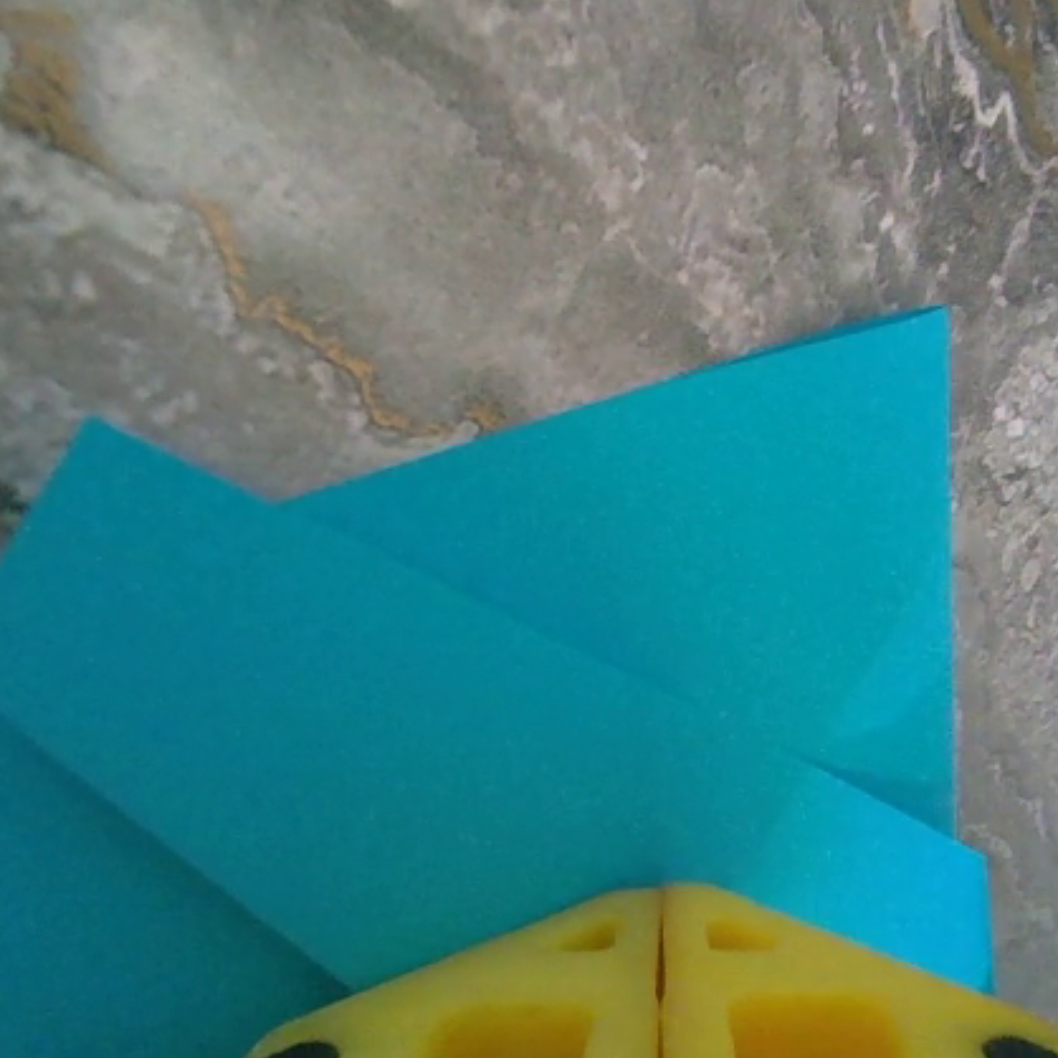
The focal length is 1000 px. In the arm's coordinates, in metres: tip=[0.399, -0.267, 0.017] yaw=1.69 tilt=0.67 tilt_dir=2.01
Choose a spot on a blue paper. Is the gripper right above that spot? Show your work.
Blue paper: at (39, 990)
Going straight down, the gripper lands at: (647, 937)
Error right in the picture ≈ -0.048 m
Error up in the picture ≈ 0.018 m (as if seen from straight overhead; perspective puts the point's pixel below the landing spot)
Picture right, in the arm's axes = (cos(yaw), sin(yaw)) = (cos(1.69), sin(1.69)) = (-0.119, 0.993)
Picture up, in the arm's axes = (-sin(yaw), cos(yaw)) = (-0.993, -0.119)
Move = error right × picture right + error up × picture up = -0.048 × (-0.119, 0.993) + 0.018 × (-0.993, -0.119) = (-0.012, -0.050) m
New position = tip + move = (0.399, -0.267) + (-0.012, -0.050) = (0.387, -0.317) m
Length of the move = √((-0.012)² + (-0.050)²) = 0.051 m
Lined up (within 0.02 m)? 0.051 ≥ 0.02, so no
